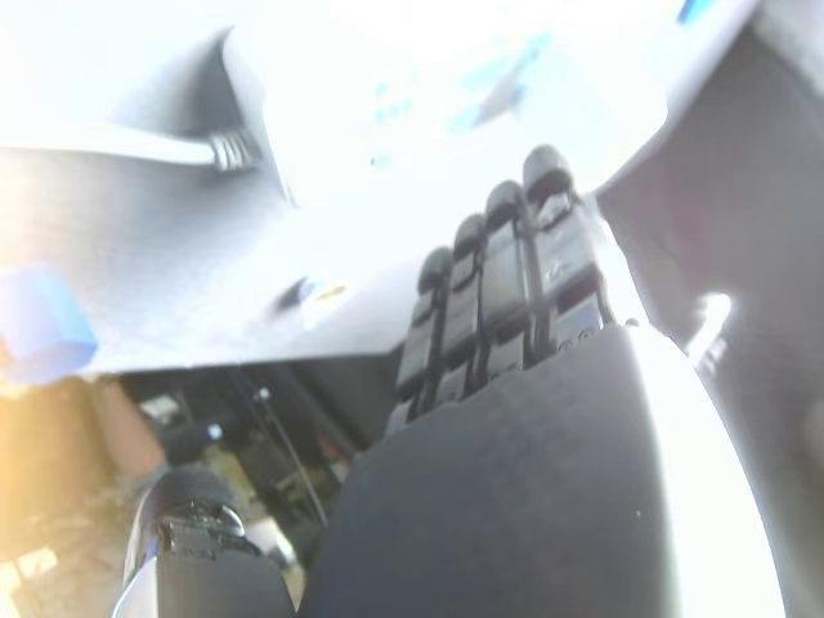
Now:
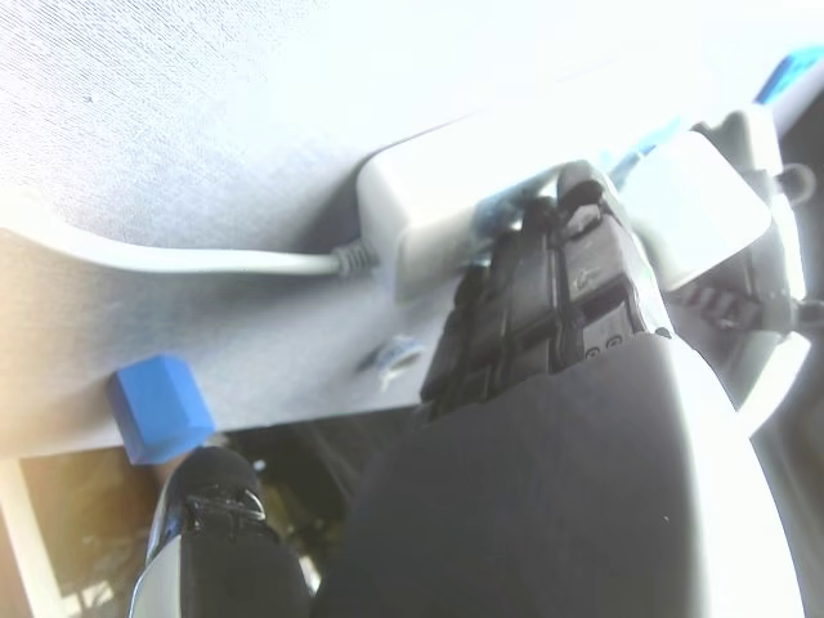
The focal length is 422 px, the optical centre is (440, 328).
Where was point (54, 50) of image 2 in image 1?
out of view
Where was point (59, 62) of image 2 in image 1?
out of view
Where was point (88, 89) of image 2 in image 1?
out of view
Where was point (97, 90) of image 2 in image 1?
out of view
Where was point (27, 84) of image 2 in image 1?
out of view
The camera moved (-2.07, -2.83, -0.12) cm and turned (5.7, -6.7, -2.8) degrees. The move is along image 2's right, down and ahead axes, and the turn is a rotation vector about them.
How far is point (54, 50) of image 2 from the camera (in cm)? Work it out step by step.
In image 1: out of view, so can't triangulate
Depth ≈ 8.0 cm
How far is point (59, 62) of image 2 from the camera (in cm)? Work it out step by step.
In image 1: out of view, so can't triangulate
Depth ≈ 8.3 cm
